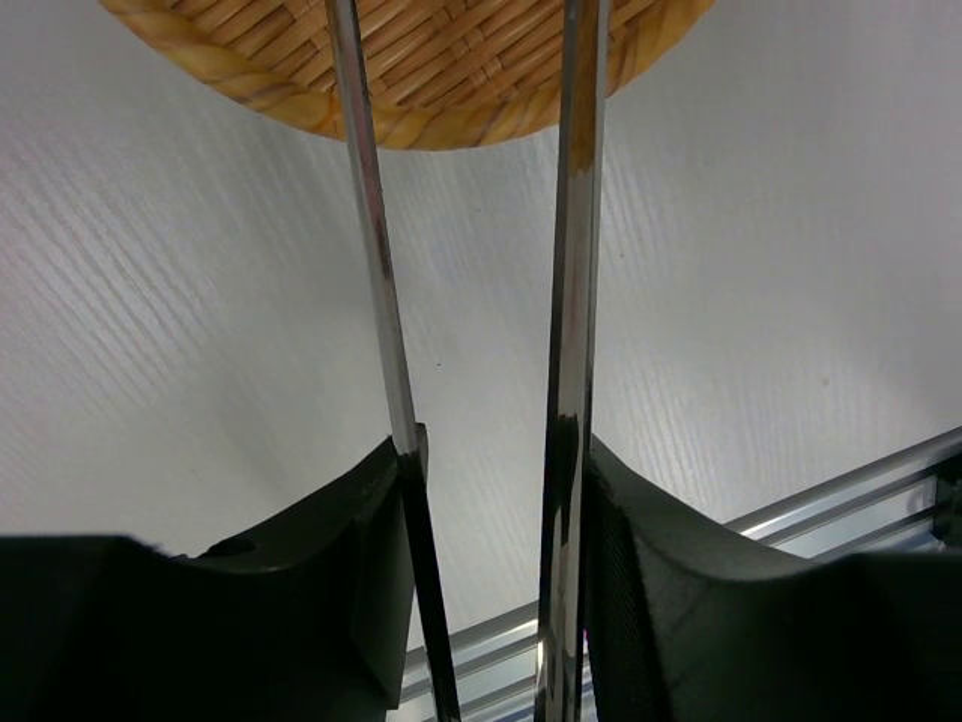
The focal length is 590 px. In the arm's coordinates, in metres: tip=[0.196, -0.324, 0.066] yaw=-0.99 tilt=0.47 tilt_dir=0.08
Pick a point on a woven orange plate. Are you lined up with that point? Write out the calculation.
Woven orange plate: at (462, 71)
Where the gripper would land: (457, 351)
Offset right in the picture ≈ 0.002 m
Offset up in the picture ≈ 0.084 m
Picture right, in the arm's axes = (cos(yaw), sin(yaw)) = (cos(-0.99), sin(-0.99)) = (0.549, -0.836)
Picture up, in the arm's axes = (-sin(yaw), cos(yaw)) = (0.836, 0.549)
Move = offset right × picture right + offset up × picture up = 0.002 × (0.549, -0.836) + 0.084 × (0.836, 0.549) = (0.071, 0.044) m
Target = tip + move = (0.196, -0.324) + (0.071, 0.044) = (0.267, -0.280) m
Length of the move = √(0.071² + 0.044²) = 0.084 m
Lined up (within 0.02 m)? 0.084 ≥ 0.02, so no
